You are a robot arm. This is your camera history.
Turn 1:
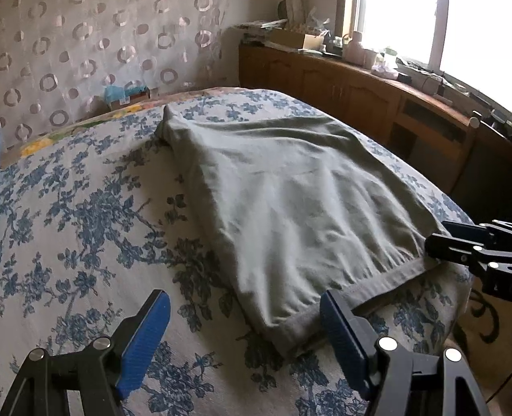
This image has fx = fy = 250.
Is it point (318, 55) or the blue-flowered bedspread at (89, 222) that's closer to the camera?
the blue-flowered bedspread at (89, 222)
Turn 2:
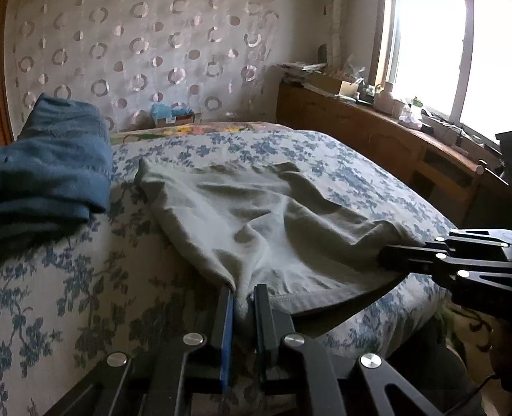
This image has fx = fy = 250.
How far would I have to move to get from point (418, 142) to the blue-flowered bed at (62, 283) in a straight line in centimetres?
150.8 centimeters
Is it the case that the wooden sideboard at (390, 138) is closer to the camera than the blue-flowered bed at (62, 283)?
nope
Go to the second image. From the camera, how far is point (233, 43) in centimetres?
169.8 centimeters
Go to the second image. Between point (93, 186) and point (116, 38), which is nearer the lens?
point (93, 186)
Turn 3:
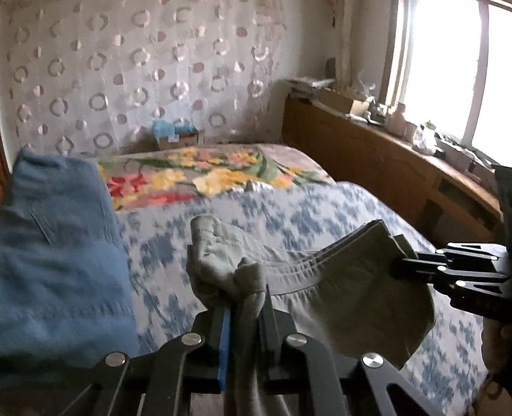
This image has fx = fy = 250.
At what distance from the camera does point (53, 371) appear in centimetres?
9.7 centimeters
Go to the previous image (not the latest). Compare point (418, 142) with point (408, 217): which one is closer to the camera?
point (408, 217)
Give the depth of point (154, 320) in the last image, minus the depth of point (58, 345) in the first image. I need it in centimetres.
10.9 centimeters
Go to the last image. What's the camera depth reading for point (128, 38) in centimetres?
124.0 centimeters
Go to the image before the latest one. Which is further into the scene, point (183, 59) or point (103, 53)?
point (183, 59)
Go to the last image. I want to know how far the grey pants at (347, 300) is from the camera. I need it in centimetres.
14.5 centimeters
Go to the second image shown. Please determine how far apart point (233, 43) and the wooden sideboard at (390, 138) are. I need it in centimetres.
139.9 centimeters
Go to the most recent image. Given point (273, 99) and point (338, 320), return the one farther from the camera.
point (273, 99)
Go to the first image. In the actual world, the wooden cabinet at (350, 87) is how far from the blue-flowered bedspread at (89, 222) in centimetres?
141.9 centimeters
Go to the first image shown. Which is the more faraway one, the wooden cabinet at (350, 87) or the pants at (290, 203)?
the wooden cabinet
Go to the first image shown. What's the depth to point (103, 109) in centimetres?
150.4 centimeters
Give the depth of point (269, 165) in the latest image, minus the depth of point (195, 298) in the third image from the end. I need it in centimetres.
109.2 centimeters
